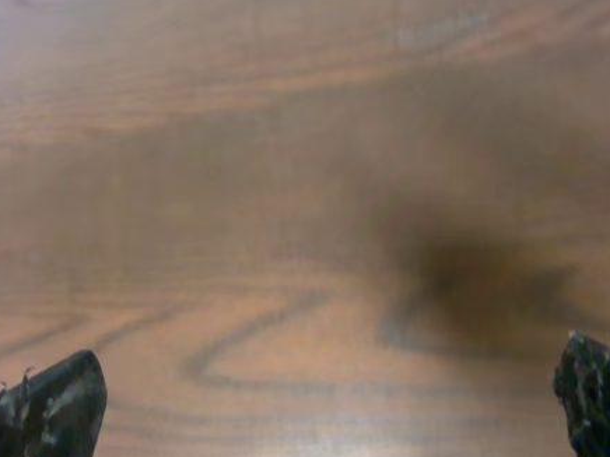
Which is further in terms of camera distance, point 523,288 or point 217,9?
point 217,9

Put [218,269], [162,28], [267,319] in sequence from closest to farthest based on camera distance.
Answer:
1. [267,319]
2. [218,269]
3. [162,28]

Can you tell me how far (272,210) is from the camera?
35.9 centimetres

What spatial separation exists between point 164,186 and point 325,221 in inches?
5.94

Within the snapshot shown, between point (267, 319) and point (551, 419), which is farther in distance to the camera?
point (267, 319)

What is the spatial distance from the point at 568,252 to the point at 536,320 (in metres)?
0.051

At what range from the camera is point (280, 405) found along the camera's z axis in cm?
29.8

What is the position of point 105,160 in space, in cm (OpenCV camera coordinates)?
(-18.6, -6.4, 42.7)

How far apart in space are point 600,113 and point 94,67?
47.9 cm

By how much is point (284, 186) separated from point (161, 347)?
153 mm

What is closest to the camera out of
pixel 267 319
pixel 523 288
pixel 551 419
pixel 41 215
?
pixel 551 419

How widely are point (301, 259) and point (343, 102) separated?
0.142m

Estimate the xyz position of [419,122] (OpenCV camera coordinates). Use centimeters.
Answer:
(9.1, -8.4, 35.6)

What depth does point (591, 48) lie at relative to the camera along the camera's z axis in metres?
0.341

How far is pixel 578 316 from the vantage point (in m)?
0.272

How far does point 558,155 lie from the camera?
1.031ft

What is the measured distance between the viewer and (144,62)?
47.0cm

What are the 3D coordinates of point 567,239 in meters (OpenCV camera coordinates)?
(0.172, 0.007, 0.291)

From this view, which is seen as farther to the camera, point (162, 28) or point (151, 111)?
point (162, 28)

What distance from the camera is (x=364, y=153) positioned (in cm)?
35.7

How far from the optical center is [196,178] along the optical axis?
391 millimetres

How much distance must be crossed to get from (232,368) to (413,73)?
27.3cm

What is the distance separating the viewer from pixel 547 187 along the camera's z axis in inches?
12.10
